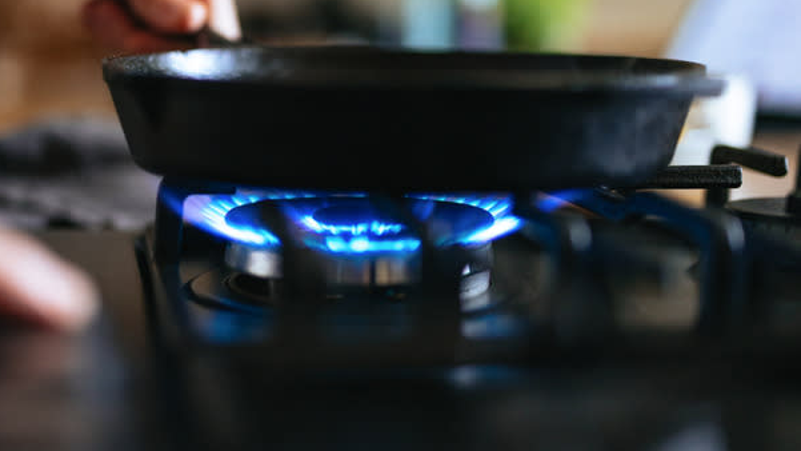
**Question:** What's the 3D distance the burner head at x=351, y=231 to the cast iron skillet at x=403, y=115? No need to be exact. Spell it out.
**Answer:** three inches

